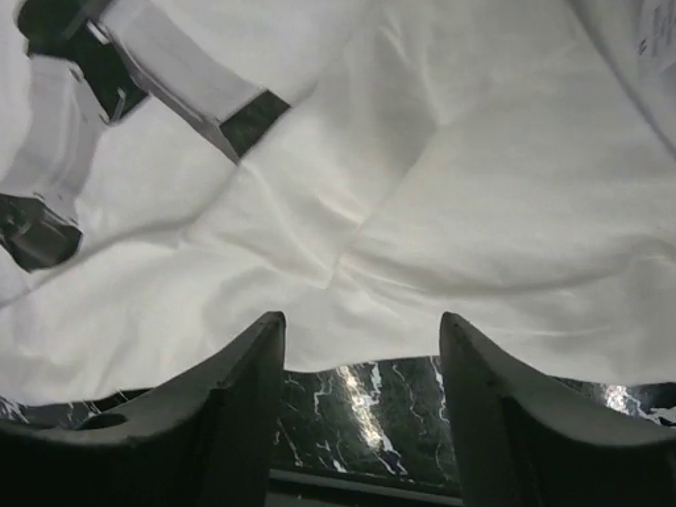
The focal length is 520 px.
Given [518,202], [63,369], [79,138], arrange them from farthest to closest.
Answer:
1. [63,369]
2. [79,138]
3. [518,202]

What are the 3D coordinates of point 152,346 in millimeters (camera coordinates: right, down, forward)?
(-122, 62, 347)

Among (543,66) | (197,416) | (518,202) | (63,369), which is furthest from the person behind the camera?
(63,369)

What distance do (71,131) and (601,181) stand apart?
0.832ft

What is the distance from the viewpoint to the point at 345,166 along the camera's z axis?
0.740 feet

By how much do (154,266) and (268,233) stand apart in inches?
3.48

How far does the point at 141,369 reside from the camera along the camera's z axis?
36.5cm

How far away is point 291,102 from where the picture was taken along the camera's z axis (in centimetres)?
21.7

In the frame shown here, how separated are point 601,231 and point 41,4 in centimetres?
26.0

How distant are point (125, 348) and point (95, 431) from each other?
1.023ft

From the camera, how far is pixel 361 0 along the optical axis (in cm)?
18.4

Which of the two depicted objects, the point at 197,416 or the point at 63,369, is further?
the point at 63,369

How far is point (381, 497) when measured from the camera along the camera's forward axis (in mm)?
374

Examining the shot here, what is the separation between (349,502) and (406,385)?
0.156 meters

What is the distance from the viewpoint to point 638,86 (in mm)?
166

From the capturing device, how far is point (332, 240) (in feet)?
0.823

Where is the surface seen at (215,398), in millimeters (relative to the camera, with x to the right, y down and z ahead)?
(-20, 24, 86)

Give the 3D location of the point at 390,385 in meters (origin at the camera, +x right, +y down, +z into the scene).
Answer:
(0.031, 0.076, 0.297)

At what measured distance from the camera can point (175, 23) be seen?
216 mm

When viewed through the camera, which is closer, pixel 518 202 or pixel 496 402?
pixel 496 402

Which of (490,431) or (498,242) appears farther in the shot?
(498,242)

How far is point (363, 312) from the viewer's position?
0.268 metres

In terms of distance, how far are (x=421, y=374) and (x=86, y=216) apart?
0.698ft
